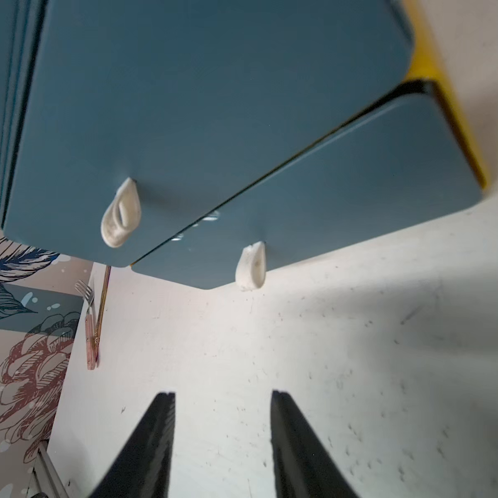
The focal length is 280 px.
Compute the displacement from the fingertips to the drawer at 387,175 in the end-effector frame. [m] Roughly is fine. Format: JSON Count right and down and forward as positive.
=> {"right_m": 0.06, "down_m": -0.06, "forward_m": 0.04}
